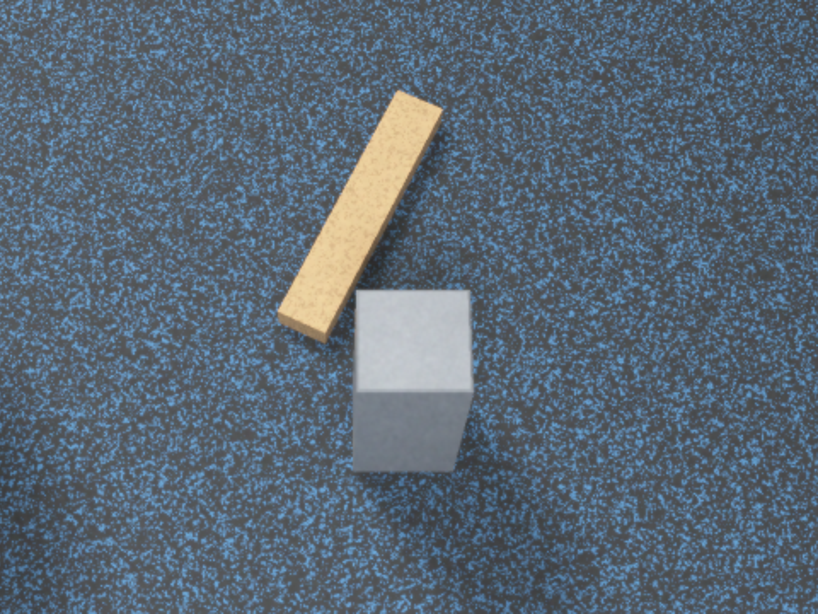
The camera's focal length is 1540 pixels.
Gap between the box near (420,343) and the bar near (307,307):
17 millimeters
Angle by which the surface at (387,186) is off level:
1°
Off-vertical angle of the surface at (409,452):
0°
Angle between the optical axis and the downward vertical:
22°
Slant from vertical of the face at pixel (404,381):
88°
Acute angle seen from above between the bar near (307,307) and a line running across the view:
65°
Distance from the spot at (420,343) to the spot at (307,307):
91 millimeters
